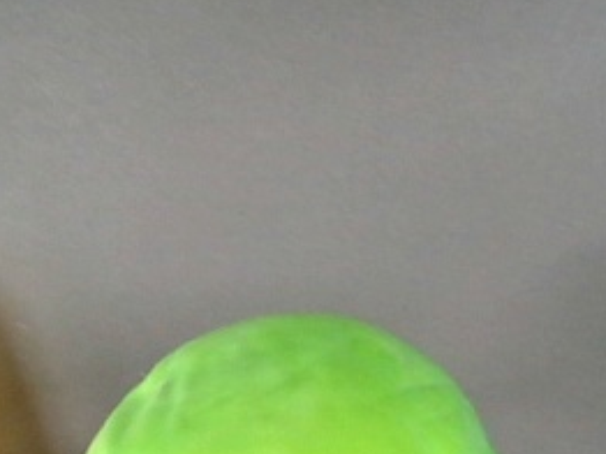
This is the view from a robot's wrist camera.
What depth does the camera see point <456, 323> at? -> 33.2 centimeters.
What's the z-distance of point <491, 24> from the camera? -> 31.4 centimeters.
Quick one: depth of point <496, 239>? -> 32.5 centimeters.
